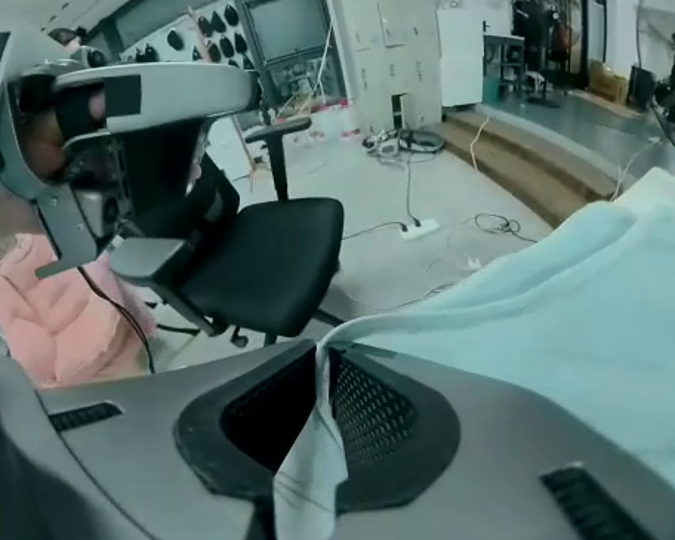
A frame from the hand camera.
Need depth of the point at [270, 194] from the camera.
(A) 3.46 metres (B) 0.94 metres (C) 1.80 metres
Answer: (C) 1.80 metres
Calculate the distance from the point at [290, 105] to the point at [261, 299].
(A) 1.31 metres (B) 2.46 metres (C) 0.70 metres
Answer: (B) 2.46 metres
Compare the point at [233, 283] with the point at [370, 107]: which one is closer to the camera?
(A) the point at [370, 107] (B) the point at [233, 283]
Answer: (B) the point at [233, 283]
In three-dimensional space, how far apart are the point at [276, 230] and the point at [518, 145]?
(A) 3.22 metres (B) 1.89 metres
Answer: (B) 1.89 metres
I want to know how far the point at [261, 299] is from the camera.
(A) 0.87 metres (B) 2.10 metres (C) 0.56 metres (D) 1.35 metres
Answer: (C) 0.56 metres
